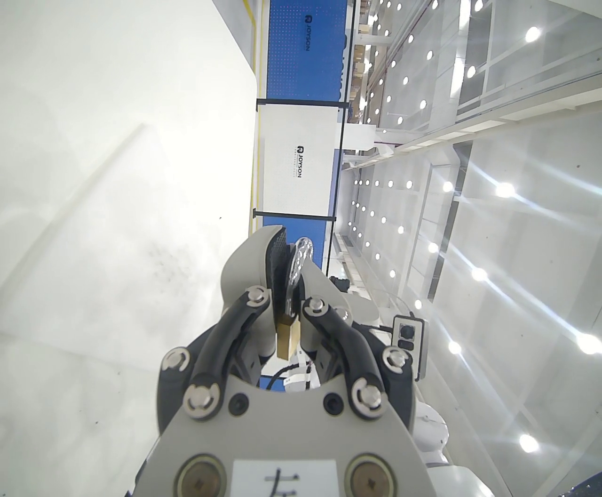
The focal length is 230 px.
Question: How do the spot at pixel 394,276 and the spot at pixel 488,360 compare, which is closer to the camera?
Answer: The spot at pixel 488,360

Question: Order the spot at pixel 425,193 and the spot at pixel 270,208 by distance to the camera: which is closest?
Answer: The spot at pixel 270,208

Question: Can you measure the spot at pixel 425,193 to the spot at pixel 394,276, in metres?
Answer: 3.53 m

Question: Which of the spot at pixel 471,50 or the spot at pixel 499,40 is the shorter distance from the camera?
Answer: The spot at pixel 499,40

Question: What is the depth value of the spot at pixel 469,110, in metres?
Answer: 6.53 m

